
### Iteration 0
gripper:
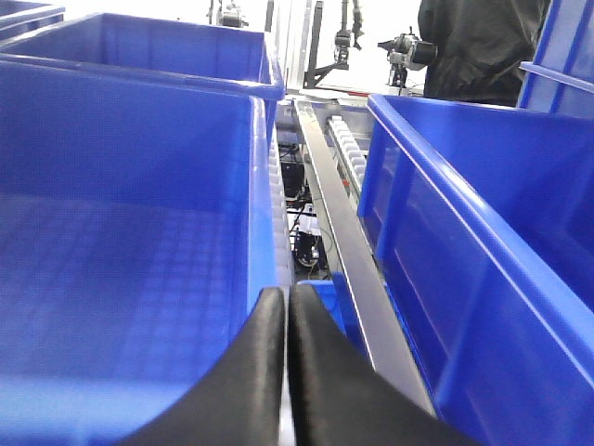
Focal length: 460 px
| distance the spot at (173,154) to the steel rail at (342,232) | 21.9 cm |
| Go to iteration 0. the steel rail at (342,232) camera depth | 51.9 cm |
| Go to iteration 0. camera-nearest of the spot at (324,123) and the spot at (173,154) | The spot at (173,154) |

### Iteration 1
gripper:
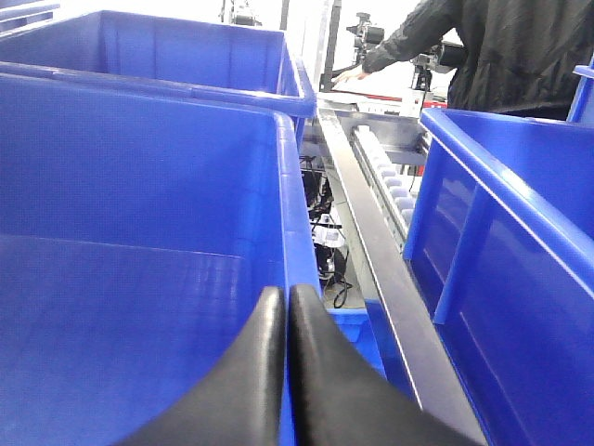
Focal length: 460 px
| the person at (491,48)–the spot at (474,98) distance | 14.1 cm |
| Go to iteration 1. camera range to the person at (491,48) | 113.3 cm |
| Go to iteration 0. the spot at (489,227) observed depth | 29.0 cm |
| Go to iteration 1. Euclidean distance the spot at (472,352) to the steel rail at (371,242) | 14.9 cm |
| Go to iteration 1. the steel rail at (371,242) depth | 47.5 cm |
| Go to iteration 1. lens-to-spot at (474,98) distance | 123.2 cm |
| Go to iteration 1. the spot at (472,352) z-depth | 36.0 cm |
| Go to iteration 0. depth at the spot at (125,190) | 55.9 cm |
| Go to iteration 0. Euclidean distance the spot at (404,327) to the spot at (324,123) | 73.2 cm |
